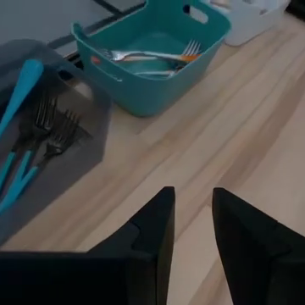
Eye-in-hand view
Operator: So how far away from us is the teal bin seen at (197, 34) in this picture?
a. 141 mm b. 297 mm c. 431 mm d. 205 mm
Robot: c. 431 mm
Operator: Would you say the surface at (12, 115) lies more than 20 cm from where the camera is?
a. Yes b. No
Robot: a. Yes
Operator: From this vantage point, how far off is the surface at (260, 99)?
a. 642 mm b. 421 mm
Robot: b. 421 mm
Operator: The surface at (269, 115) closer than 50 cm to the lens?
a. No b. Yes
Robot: b. Yes
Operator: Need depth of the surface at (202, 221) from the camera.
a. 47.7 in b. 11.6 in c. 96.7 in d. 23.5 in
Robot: b. 11.6 in
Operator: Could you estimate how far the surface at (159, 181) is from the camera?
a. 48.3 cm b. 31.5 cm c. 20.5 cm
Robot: b. 31.5 cm
